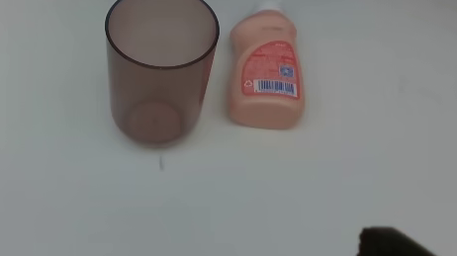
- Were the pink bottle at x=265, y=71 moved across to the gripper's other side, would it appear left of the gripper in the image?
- yes
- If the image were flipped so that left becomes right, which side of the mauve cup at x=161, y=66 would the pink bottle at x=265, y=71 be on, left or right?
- left
